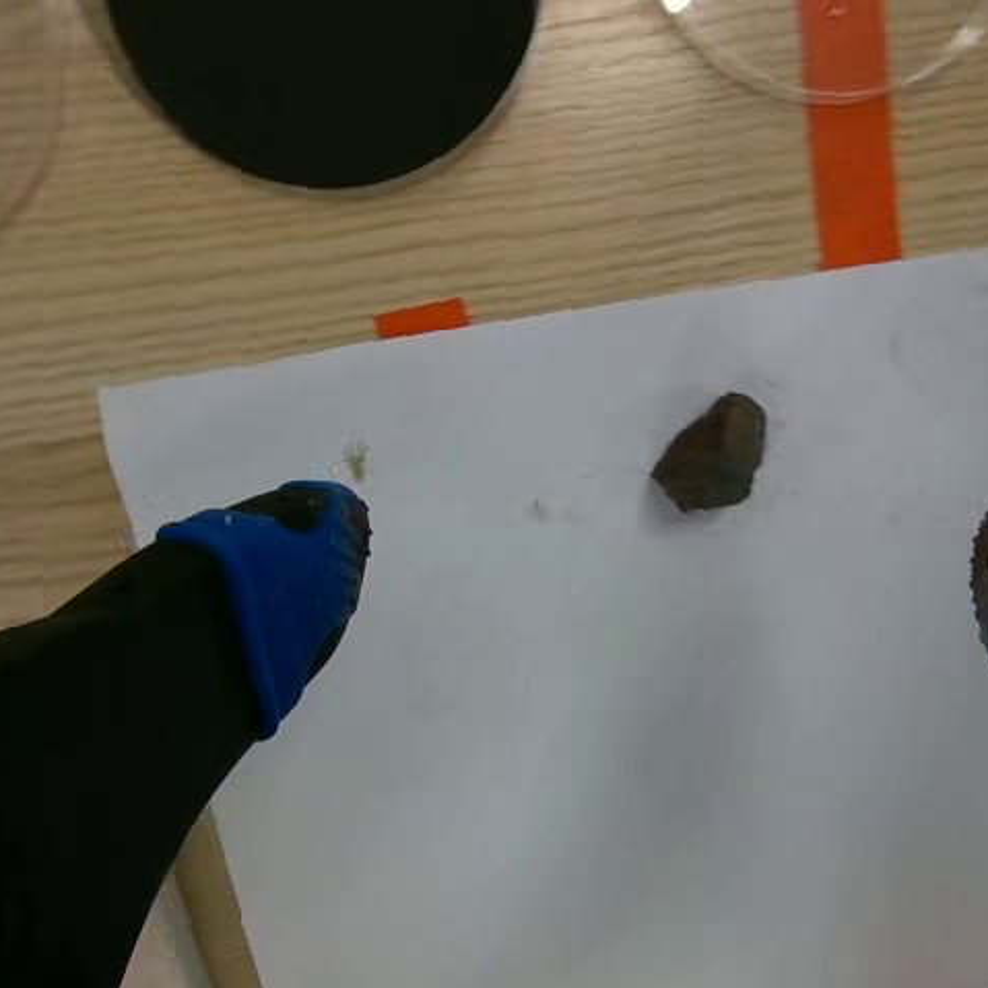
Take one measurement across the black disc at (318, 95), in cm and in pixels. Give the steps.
True size ~ 7.5 cm
Edges: (141, 95), (508, 95)
Apparent size = 508 - 141 = 367 px
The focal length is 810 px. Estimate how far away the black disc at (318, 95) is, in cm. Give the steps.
Depth = focal length * true size / apparent size = 810 * 7.5 / 367 = 16.6 cm
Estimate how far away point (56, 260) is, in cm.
16.8
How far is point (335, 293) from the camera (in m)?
0.177
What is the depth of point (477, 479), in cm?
19.1
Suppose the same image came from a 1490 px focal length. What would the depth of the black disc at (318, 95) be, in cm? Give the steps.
Depth = focal length * true size / apparent size = 1490 * 7.5 / 367 = 30.4 cm
